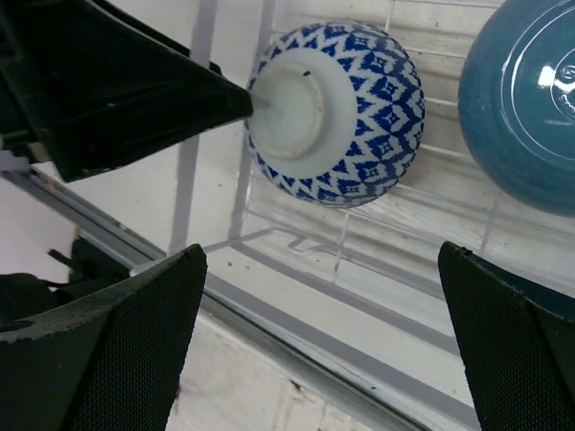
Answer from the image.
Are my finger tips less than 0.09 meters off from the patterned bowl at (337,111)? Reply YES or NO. YES
